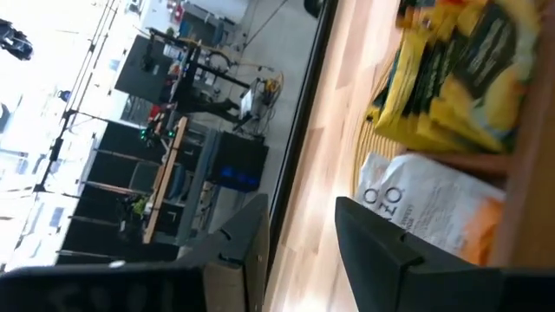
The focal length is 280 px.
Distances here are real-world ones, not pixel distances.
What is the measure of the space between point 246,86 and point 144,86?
3.792 ft

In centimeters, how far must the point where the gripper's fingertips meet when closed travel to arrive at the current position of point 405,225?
10.1

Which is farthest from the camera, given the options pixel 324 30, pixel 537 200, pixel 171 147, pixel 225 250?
pixel 171 147

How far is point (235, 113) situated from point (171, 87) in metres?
0.834

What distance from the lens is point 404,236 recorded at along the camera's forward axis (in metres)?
0.072

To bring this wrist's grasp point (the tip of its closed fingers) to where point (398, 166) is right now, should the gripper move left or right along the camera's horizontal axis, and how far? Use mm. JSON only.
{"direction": "right", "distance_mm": 67}

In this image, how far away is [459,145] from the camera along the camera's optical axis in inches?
6.17

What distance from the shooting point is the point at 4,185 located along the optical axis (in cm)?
333.8

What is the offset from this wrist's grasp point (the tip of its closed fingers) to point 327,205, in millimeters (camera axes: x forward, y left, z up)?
(234, -48, -39)

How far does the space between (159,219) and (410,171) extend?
112.56 inches

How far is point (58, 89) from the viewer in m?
3.435

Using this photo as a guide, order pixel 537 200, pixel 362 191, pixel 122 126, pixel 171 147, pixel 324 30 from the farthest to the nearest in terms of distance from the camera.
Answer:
pixel 122 126
pixel 171 147
pixel 324 30
pixel 362 191
pixel 537 200

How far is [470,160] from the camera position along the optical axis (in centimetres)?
15.7

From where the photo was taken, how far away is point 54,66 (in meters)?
3.419

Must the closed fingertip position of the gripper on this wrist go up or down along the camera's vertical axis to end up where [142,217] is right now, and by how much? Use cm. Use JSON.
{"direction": "down", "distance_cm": 55.1}

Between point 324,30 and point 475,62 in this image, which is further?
point 324,30

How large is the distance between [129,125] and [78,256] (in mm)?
1894

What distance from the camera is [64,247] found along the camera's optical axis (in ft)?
11.899

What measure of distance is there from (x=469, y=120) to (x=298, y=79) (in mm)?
2589

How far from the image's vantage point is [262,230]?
0.081 metres

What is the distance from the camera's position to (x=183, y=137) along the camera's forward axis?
108.82 inches

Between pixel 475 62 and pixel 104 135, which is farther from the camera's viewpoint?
pixel 104 135

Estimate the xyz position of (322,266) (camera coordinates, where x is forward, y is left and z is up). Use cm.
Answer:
(32.0, -4.8, -12.3)

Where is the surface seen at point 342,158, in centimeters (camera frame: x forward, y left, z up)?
(34.4, -7.6, 0.1)

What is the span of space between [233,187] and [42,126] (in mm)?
2678

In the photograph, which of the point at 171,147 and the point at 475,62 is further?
the point at 171,147

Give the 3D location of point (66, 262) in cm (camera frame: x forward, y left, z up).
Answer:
(362.9, 279.1, -135.4)
